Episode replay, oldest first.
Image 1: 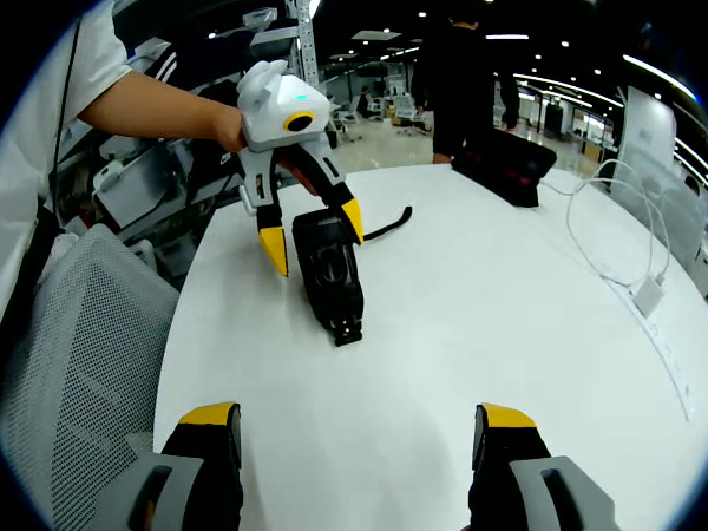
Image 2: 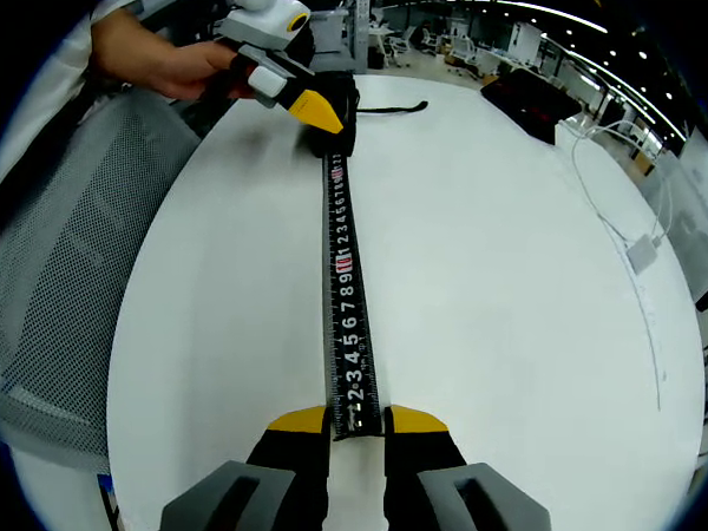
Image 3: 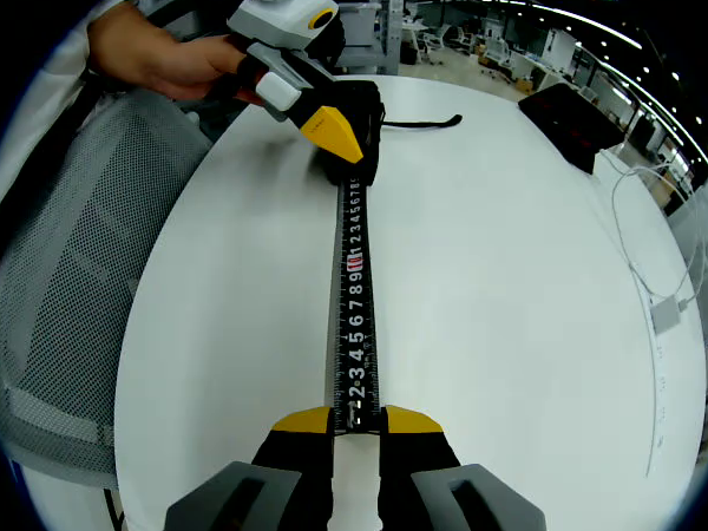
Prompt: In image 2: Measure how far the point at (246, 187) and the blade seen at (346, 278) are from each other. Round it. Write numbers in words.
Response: Fifteen centimetres

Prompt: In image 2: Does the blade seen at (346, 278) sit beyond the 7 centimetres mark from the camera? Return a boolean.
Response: True

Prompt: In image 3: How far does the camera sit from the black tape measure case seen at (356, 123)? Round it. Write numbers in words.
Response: Eighteen centimetres

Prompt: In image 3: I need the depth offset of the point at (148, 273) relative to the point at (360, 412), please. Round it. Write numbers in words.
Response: Seven centimetres

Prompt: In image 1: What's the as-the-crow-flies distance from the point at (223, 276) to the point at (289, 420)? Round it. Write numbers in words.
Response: Twenty-one centimetres

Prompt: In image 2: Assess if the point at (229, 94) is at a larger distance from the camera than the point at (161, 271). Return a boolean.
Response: True

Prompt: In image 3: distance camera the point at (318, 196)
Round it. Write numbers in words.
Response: Twenty-one centimetres

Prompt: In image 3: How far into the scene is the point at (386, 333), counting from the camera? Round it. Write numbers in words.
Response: Fifteen centimetres

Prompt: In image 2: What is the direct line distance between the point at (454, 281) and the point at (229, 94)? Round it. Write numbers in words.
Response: Thirty centimetres

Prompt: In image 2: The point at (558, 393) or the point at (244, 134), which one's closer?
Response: The point at (558, 393)

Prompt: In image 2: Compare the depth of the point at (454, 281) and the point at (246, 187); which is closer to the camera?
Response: The point at (454, 281)

